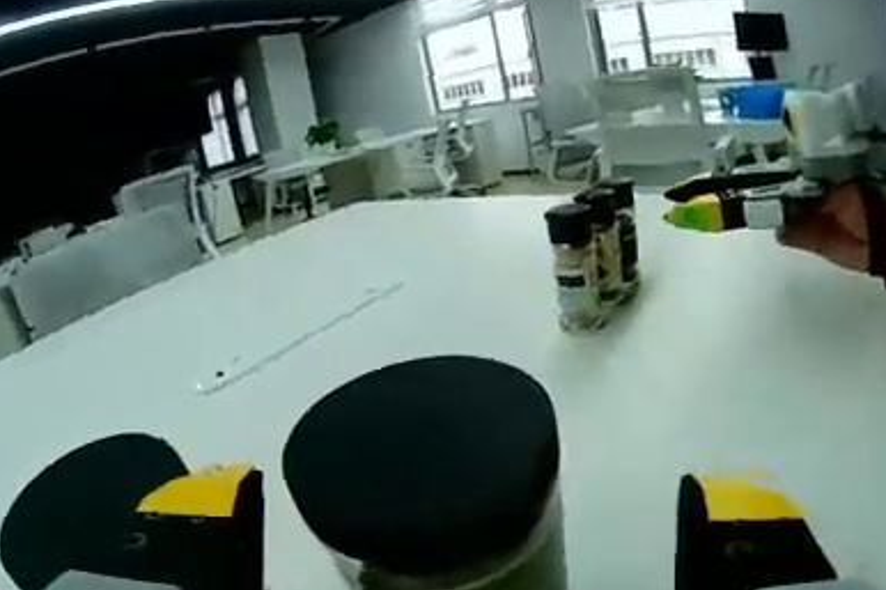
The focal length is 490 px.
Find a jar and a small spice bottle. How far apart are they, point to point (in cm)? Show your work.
Jar: at (425, 464), depth ≈ 12.1 cm
Small spice bottle: at (568, 221), depth ≈ 39.2 cm
Difference in the image plane ≈ 13.2 cm
Depth difference = 39.2 - 12.1 = 27.1 cm
Total distance = √(difference in the image plane² + depth difference²) = √(13.2² + 27.1²) = 30.1 cm
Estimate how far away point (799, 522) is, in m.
0.07
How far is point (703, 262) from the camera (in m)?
0.50
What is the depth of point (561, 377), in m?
0.36
